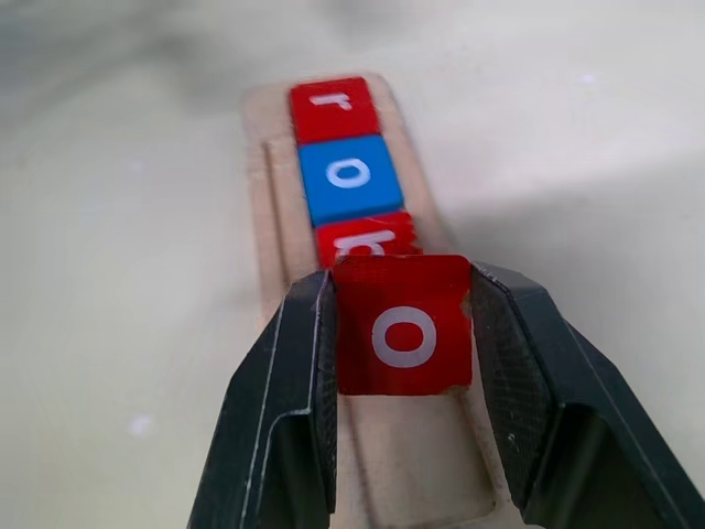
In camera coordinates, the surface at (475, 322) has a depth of 0.099 metres.
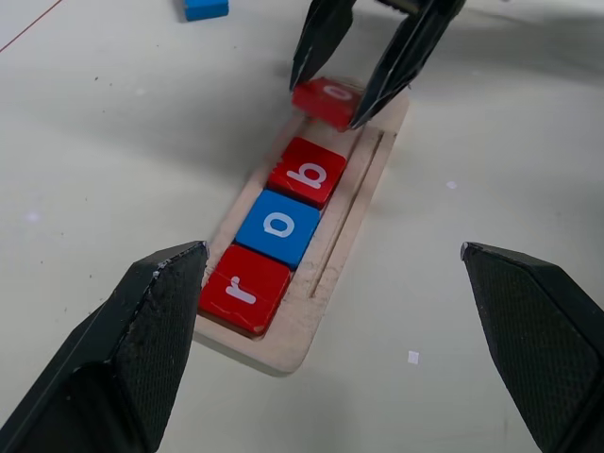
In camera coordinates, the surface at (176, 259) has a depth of 0.082 metres.
